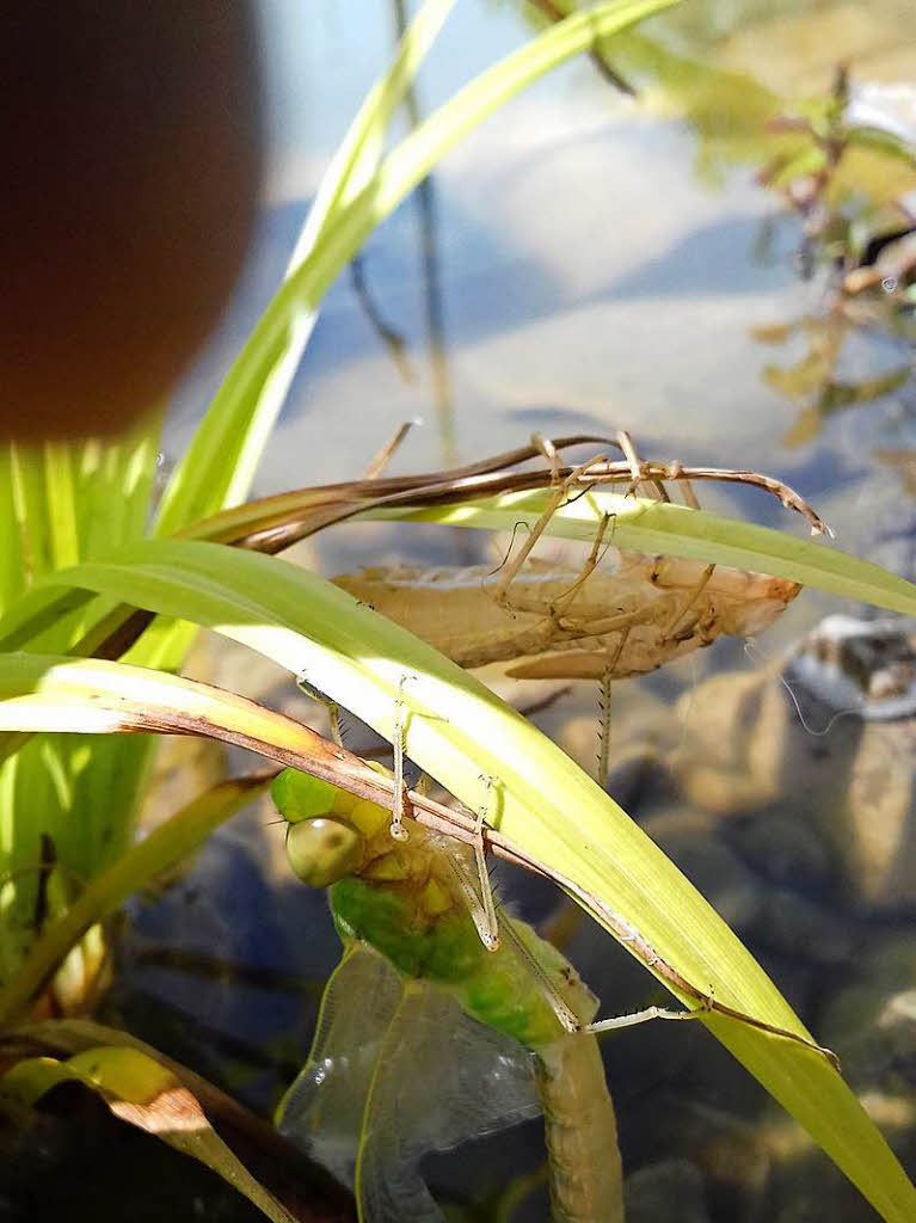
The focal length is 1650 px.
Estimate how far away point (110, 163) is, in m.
0.080
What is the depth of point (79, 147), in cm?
7.9
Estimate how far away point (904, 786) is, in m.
0.200
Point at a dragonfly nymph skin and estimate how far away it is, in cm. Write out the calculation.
Pixel: (576, 624)
Opposite edges: (342, 588), (793, 598)
Size in pixels = sqrt((793 - 342)^2 + (598 - 588)^2) = 451 px
Physical size ≈ 4.3 cm
Depth = focal length * physical size / size in pixels = 1650 * 4.3 / 451 = 15.7 cm
